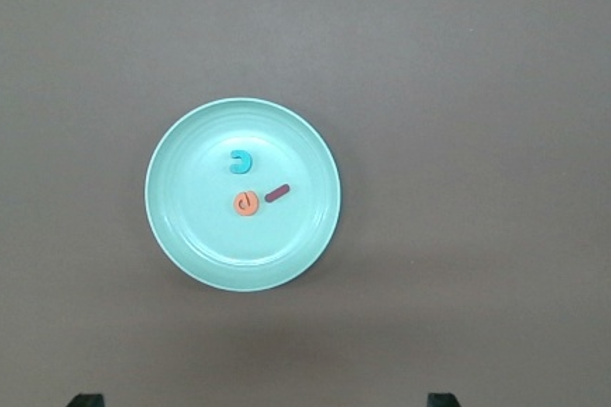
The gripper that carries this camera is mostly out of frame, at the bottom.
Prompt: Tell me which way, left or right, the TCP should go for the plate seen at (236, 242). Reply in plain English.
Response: To bring the tool in line with the plate seen at (236, 242), nudge it left.

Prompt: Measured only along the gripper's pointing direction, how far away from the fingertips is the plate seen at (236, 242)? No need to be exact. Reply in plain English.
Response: The along-axis distance from the fingertips to the plate seen at (236, 242) works out to 41 centimeters.

